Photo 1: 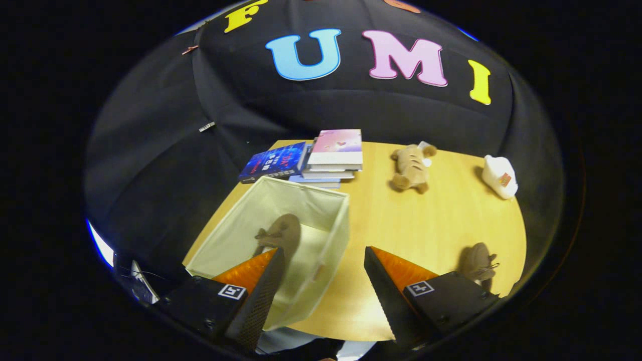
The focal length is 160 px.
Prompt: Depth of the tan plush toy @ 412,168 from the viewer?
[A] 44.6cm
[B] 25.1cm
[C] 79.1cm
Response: A

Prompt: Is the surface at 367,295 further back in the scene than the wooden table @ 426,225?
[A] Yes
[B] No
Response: B

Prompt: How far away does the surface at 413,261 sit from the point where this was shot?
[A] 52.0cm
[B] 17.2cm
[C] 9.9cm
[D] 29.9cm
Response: D

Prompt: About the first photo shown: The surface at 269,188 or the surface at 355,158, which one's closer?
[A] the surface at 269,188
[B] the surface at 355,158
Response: A

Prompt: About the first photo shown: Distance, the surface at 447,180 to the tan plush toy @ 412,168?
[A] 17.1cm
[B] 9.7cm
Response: A

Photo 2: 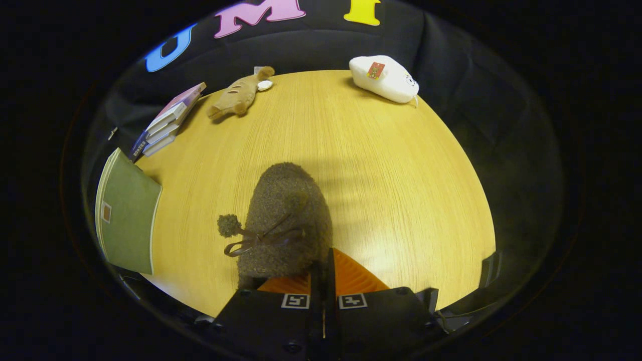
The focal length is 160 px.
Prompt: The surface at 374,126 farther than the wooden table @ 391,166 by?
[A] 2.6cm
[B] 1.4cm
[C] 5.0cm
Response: C

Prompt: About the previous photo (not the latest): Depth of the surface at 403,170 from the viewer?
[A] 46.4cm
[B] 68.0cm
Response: A

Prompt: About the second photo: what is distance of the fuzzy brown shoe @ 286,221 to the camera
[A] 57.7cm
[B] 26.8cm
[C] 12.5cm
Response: C

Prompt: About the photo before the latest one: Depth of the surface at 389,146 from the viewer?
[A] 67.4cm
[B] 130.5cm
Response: A

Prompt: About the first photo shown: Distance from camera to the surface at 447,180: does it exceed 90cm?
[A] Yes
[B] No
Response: B

